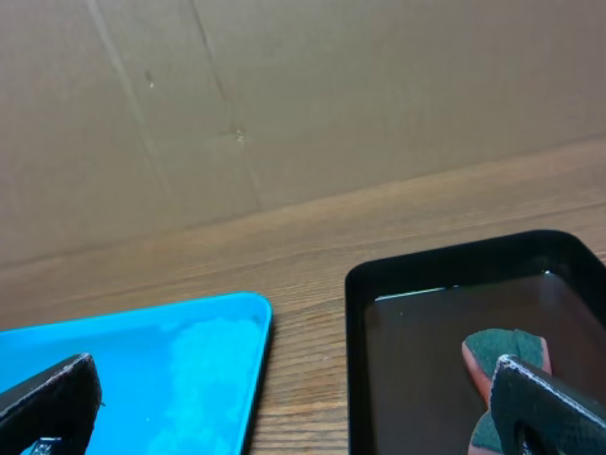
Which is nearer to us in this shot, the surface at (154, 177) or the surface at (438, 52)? The surface at (438, 52)
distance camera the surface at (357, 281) Approx. 14.6 inches
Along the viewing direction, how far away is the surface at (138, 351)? Approx. 16.4 inches
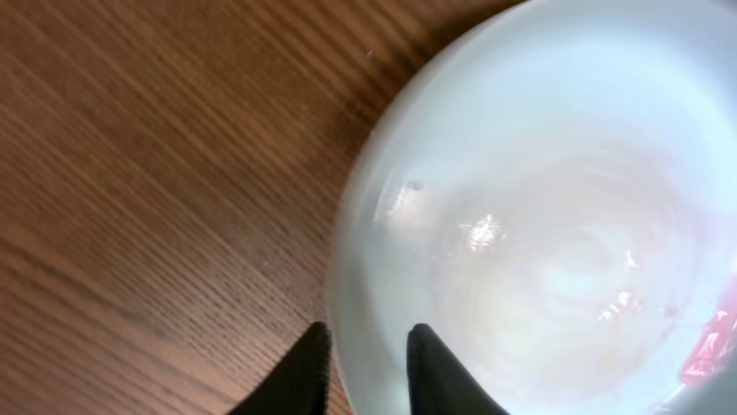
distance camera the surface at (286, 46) Approx. 5.4 inches
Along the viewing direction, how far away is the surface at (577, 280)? Approx. 5.8 inches
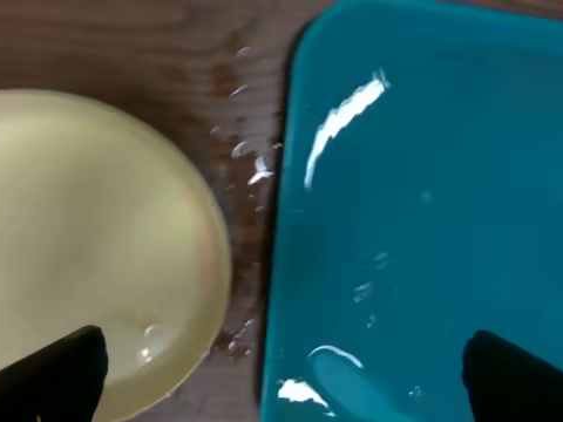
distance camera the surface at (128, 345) Approx. 9.2 inches
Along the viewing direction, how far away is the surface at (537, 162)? Approx. 10.0 inches
